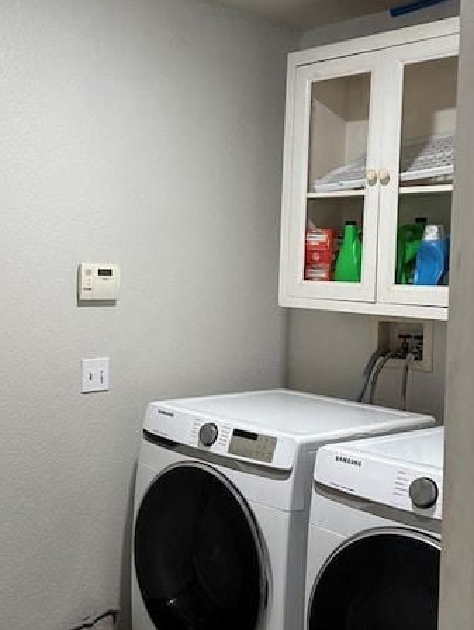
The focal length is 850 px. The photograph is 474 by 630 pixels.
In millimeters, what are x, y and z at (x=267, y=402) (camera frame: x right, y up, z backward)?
(100, -292, -2887)

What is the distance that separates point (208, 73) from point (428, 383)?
4.26 feet

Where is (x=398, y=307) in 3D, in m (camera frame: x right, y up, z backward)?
(0.49, 0.03, -2.64)

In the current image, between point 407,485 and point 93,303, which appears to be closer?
point 407,485

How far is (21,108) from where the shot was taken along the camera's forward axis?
8.06 feet

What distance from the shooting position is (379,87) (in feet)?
8.72

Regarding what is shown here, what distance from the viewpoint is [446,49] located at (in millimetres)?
2510

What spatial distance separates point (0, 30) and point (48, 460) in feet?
4.25

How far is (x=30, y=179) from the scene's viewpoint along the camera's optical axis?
2.49 metres

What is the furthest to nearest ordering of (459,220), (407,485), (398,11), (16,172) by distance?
(398,11) → (16,172) → (407,485) → (459,220)

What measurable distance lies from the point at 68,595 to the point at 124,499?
1.13 feet

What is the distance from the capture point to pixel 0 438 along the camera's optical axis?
2.48 m

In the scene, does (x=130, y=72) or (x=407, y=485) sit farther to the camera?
(x=130, y=72)

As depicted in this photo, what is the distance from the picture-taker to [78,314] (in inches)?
104

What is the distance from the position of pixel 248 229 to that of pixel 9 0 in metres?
1.19

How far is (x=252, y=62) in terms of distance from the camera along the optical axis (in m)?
3.12

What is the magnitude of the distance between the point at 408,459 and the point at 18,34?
5.27 feet

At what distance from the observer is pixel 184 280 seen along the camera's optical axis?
9.68ft

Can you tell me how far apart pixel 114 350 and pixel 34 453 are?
16.4 inches

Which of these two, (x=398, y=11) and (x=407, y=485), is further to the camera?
(x=398, y=11)

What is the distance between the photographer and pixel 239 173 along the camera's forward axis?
3104 mm

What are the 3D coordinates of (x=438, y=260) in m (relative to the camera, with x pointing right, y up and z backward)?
(0.58, 0.16, -2.56)

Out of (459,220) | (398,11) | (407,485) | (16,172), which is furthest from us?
(398,11)
